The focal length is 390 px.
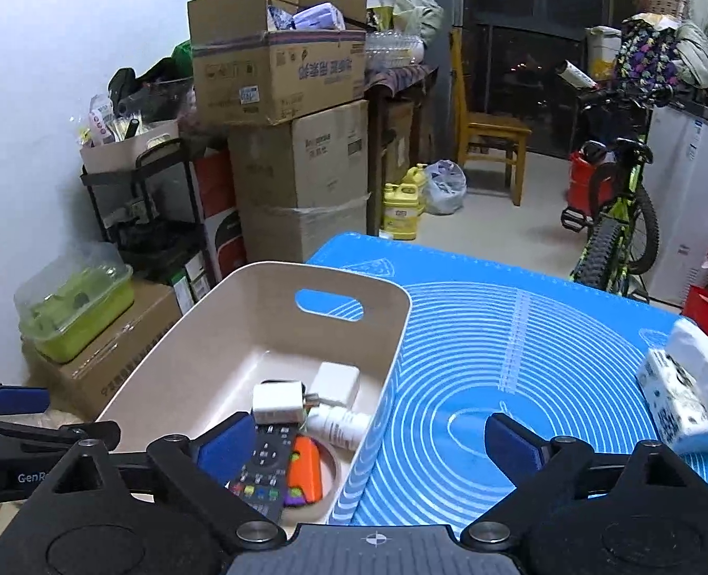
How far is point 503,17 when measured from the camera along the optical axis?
231.5cm

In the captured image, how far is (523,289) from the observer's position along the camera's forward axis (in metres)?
0.573

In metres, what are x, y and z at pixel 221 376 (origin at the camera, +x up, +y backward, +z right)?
(-0.095, -0.410, -0.148)

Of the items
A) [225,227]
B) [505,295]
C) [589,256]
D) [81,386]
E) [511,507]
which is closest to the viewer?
[511,507]

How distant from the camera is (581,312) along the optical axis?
519mm

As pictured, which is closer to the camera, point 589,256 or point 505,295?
point 505,295

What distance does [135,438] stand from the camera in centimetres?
28.5

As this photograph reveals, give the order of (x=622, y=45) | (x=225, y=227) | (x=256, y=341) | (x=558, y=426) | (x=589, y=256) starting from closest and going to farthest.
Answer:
(x=558, y=426) → (x=256, y=341) → (x=589, y=256) → (x=225, y=227) → (x=622, y=45)

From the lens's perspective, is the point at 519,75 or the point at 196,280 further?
the point at 519,75

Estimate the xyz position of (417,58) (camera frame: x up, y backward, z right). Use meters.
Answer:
(0.976, -1.446, 0.249)

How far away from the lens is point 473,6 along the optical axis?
7.039 feet

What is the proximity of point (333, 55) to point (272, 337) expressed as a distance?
2.807 ft

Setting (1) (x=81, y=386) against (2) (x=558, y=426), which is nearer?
(2) (x=558, y=426)

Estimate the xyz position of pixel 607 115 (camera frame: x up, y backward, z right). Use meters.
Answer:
(0.636, -1.084, 0.871)

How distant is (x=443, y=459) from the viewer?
13.60 inches

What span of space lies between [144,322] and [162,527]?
101.6 cm

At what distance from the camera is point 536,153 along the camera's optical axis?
2.872m

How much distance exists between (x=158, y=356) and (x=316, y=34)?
0.888 metres

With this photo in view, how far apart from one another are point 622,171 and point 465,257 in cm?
58.0

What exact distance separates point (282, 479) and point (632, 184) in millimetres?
1082

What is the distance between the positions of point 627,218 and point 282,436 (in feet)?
3.289

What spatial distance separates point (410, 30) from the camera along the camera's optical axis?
1.515 m

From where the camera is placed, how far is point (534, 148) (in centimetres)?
286.9
